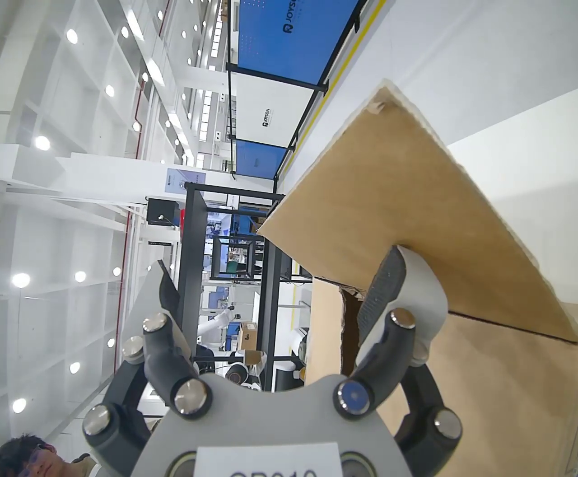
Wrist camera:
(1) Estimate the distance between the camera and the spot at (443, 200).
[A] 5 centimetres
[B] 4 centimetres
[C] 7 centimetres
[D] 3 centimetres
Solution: [C]
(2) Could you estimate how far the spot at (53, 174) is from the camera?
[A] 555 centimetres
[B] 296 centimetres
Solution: [B]
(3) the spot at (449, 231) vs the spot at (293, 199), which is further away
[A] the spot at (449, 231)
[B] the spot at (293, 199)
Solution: [B]
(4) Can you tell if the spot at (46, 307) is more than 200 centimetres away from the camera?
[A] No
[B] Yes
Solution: [B]
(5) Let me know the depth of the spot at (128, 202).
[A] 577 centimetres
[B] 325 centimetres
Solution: [B]
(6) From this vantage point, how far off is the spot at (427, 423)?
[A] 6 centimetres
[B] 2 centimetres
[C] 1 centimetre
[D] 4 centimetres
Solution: [A]
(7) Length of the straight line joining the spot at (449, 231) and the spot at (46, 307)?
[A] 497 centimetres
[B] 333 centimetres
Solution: [A]
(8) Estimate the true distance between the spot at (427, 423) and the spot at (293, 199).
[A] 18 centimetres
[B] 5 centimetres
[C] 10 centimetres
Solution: [C]
